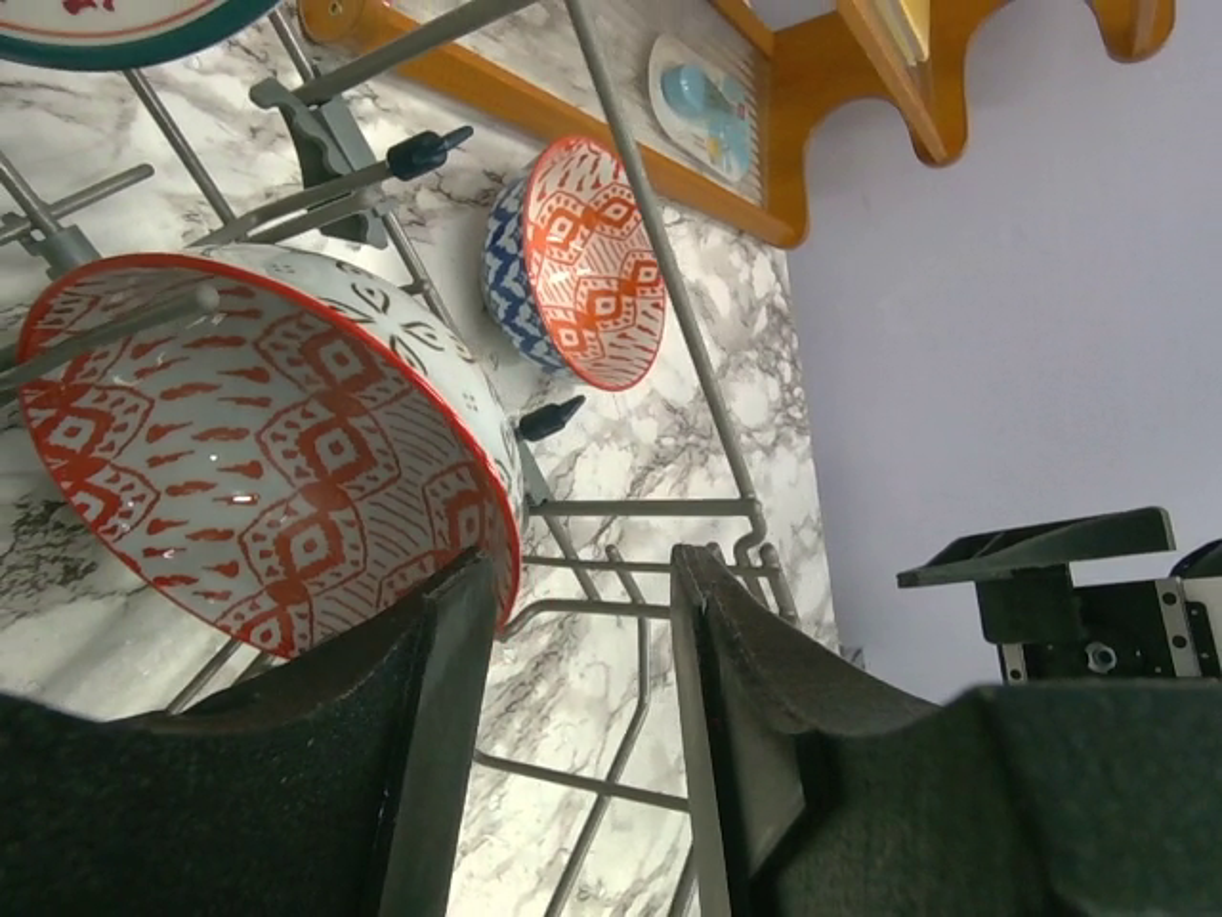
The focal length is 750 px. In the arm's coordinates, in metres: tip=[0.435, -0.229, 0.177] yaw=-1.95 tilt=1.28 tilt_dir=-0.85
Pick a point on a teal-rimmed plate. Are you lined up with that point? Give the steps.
Teal-rimmed plate: at (44, 33)
Where the gripper would land if it went straight down: (254, 568)
Error right in the image ≈ -0.077 m
Error up in the image ≈ 0.091 m
Image right, in the arm's axes = (cos(yaw), sin(yaw)) = (cos(-1.95), sin(-1.95)) = (-0.370, -0.929)
Image up, in the arm's axes = (-sin(yaw), cos(yaw)) = (0.929, -0.370)
Move = error right × image right + error up × image up = -0.077 × (-0.370, -0.929) + 0.091 × (0.929, -0.370) = (0.113, 0.038) m
New position = tip + move = (0.435, -0.229) + (0.113, 0.038) = (0.548, -0.191) m
Length of the move = √(0.113² + 0.038²) = 0.119 m
Lined up (within 0.02 m)? 0.119 ≥ 0.02, so no
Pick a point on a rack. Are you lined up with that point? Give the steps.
Rack: at (319, 125)
Where the gripper would land if it went straight down: (254, 568)
Error right in the image ≈ -0.013 m (measured parallel to the ground, though from here the point appears right of the landing spot)
Error up in the image ≈ 0.114 m
Image right, in the arm's axes = (cos(yaw), sin(yaw)) = (cos(-1.95), sin(-1.95)) = (-0.370, -0.929)
Image up, in the arm's axes = (-sin(yaw), cos(yaw)) = (0.929, -0.370)
Move = error right × image right + error up × image up = -0.013 × (-0.370, -0.929) + 0.114 × (0.929, -0.370) = (0.111, -0.030) m
New position = tip + move = (0.435, -0.229) + (0.111, -0.030) = (0.546, -0.259) m
Length of the move = √(0.111² + (-0.030)²) = 0.115 m
Lined up (within 0.02 m)? 0.115 ≥ 0.02, so no
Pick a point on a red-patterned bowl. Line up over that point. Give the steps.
Red-patterned bowl: at (569, 277)
Where the gripper would land if it went straight down: (254, 568)
Error right in the image ≈ 0.185 m
Error up in the image ≈ 0.155 m
Image right, in the arm's axes = (cos(yaw), sin(yaw)) = (cos(-1.95), sin(-1.95)) = (-0.370, -0.929)
Image up, in the arm's axes = (-sin(yaw), cos(yaw)) = (0.929, -0.370)
Move = error right × image right + error up × image up = 0.185 × (-0.370, -0.929) + 0.155 × (0.929, -0.370) = (0.076, -0.229) m
New position = tip + move = (0.435, -0.229) + (0.076, -0.229) = (0.511, -0.458) m
Length of the move = √(0.076² + (-0.229)²) = 0.241 m
Already lined up (within 0.02 m)? 0.241 ≥ 0.02, so no
